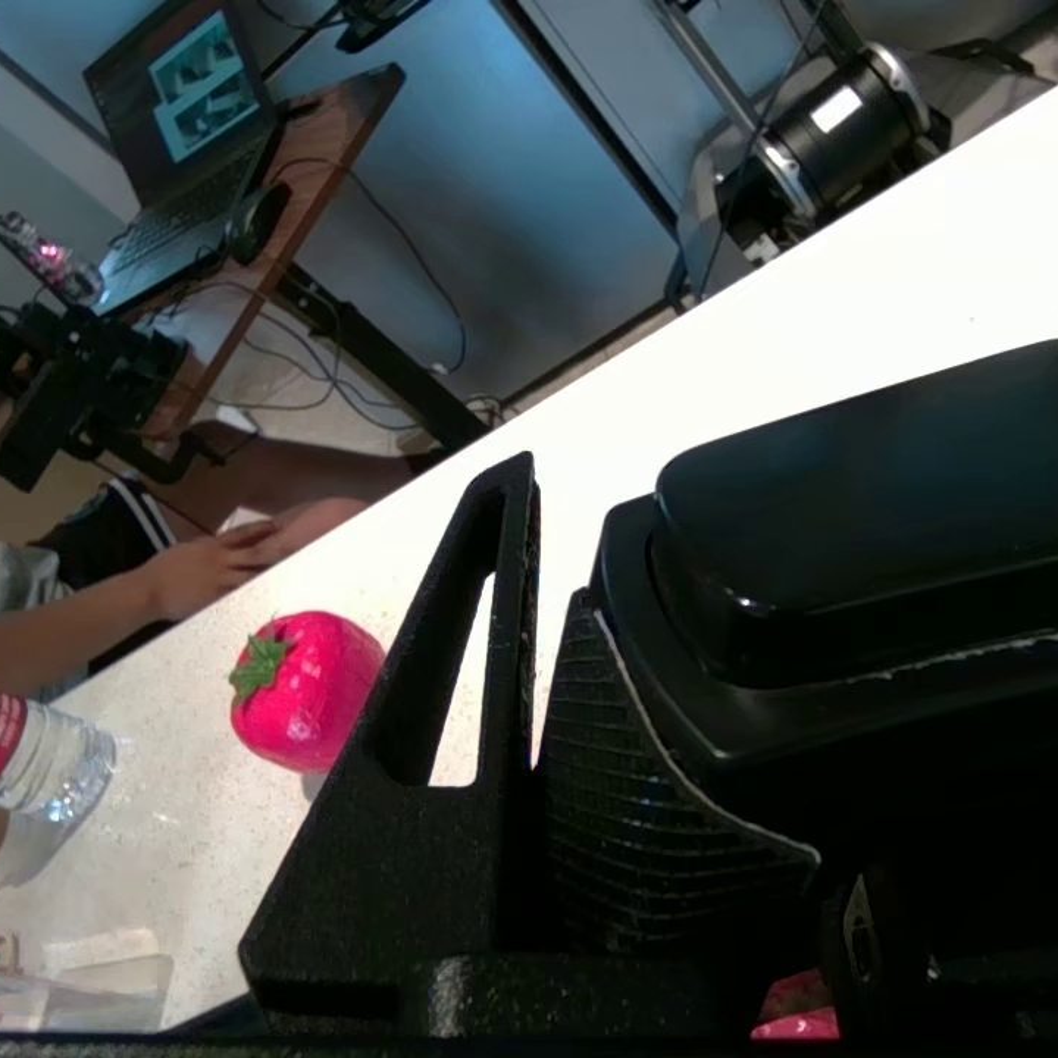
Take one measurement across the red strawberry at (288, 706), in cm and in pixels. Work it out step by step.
True span ≈ 7.1 cm
Edge pixels: (263, 757), (334, 616)
Span in the image = √((334 - 263)² + (757 - 616)²) = 158 px
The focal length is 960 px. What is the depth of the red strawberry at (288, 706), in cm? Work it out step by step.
Depth = focal length · true span / span in the image = 960 · 7.1 / 158 = 43.1 cm
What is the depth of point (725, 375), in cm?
43.6
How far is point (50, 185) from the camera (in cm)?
368.8
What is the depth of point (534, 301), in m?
1.90
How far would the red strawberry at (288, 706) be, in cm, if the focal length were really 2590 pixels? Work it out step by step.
Depth = focal length · true span / span in the image = 2590 · 7.1 / 158 = 116.4 cm
